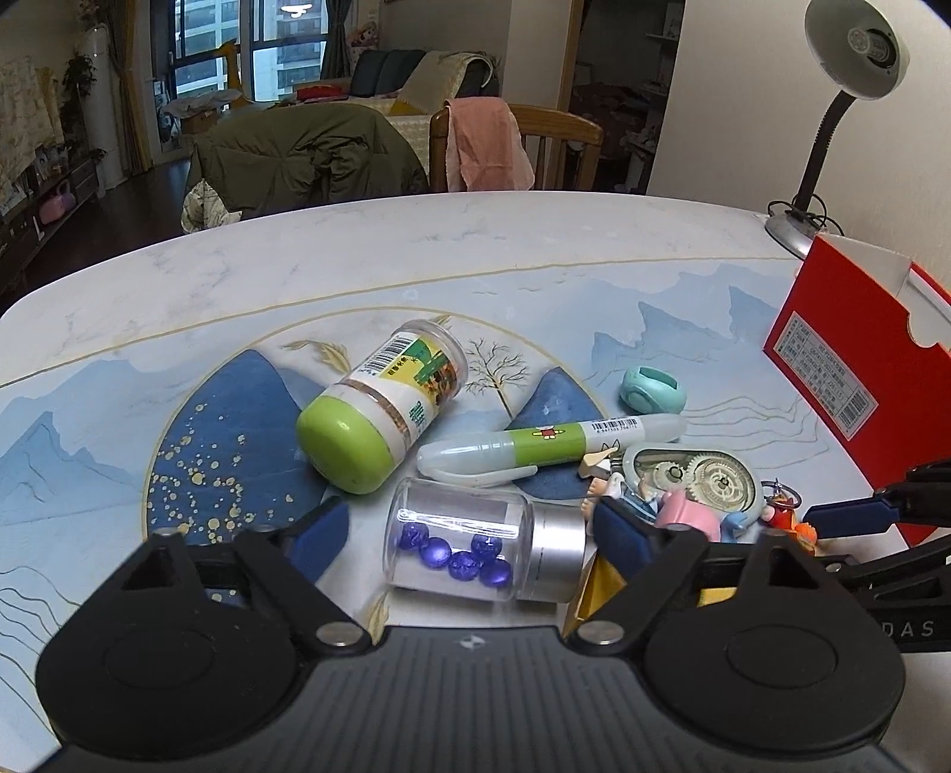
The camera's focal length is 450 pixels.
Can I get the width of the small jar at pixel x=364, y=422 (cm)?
Approx. 4.0cm
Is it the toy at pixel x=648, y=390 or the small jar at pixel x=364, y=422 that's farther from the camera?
The toy
